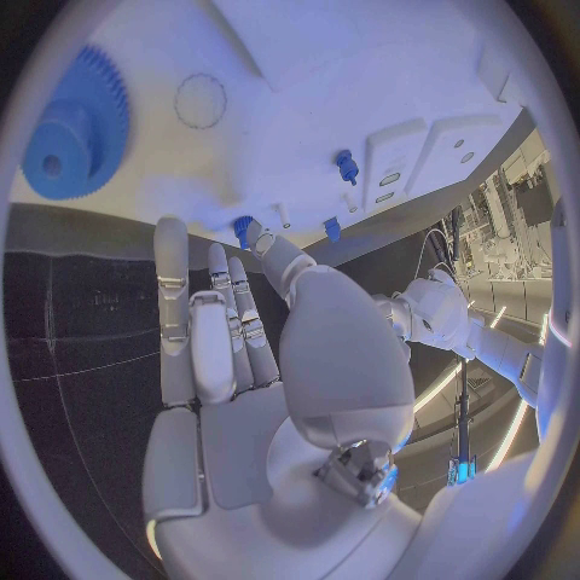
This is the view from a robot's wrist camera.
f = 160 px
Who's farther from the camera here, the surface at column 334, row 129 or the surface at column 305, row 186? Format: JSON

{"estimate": "surface at column 305, row 186"}

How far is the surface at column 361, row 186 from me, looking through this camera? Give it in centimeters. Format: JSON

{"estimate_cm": 14.8}

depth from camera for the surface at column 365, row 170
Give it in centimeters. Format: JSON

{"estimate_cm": 12.2}

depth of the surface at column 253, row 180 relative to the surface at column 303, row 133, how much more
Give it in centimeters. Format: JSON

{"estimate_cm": 2.5}

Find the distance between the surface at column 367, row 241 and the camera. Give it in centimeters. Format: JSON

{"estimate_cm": 38.9}

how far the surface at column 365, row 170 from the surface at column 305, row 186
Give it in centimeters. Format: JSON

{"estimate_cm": 5.8}

